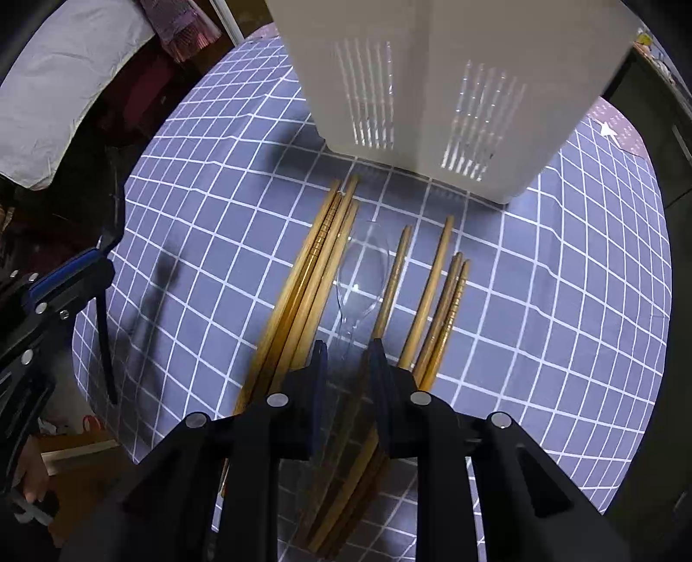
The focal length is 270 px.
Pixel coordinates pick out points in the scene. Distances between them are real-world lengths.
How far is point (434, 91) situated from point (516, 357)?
157mm

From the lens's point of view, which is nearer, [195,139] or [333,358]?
[333,358]

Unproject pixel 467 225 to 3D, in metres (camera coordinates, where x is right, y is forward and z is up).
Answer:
(0.082, 0.159, 0.040)

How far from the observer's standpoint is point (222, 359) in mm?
166

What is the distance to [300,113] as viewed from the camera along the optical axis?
0.198 metres

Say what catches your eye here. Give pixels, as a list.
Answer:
- clear spoon (361,276)

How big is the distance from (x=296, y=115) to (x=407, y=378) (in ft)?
0.731

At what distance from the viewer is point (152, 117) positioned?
0.841m

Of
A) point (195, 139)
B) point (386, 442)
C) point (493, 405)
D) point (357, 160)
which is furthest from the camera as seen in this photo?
point (195, 139)

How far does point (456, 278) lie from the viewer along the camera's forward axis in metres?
0.153

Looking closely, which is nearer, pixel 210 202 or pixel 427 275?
pixel 427 275

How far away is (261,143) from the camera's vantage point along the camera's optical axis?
0.197 meters

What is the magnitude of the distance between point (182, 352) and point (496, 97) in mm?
244

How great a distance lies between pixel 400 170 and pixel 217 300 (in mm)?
158

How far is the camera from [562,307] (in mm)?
139

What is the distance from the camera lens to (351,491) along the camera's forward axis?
13.5 cm

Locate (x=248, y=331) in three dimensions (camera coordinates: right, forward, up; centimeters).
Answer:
(-6.3, 16.7, -3.1)

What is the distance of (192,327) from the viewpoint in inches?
6.85
